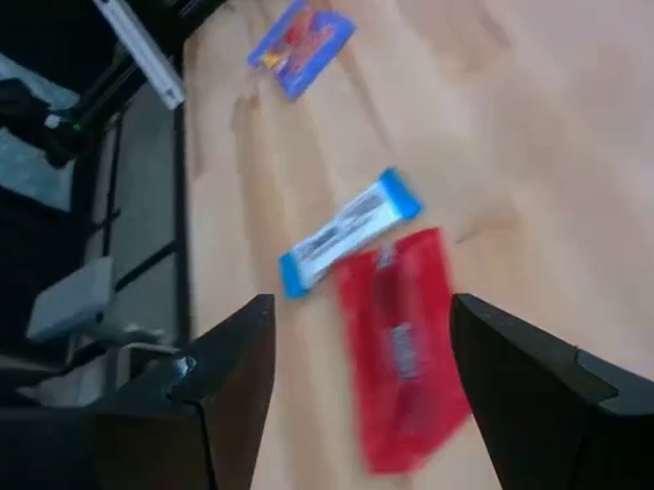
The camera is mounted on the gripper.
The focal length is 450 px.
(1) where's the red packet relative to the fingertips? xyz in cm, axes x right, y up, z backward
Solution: (2.3, -3.0, -10.0)
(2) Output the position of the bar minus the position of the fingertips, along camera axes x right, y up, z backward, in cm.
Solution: (-0.2, 2.4, -14.0)
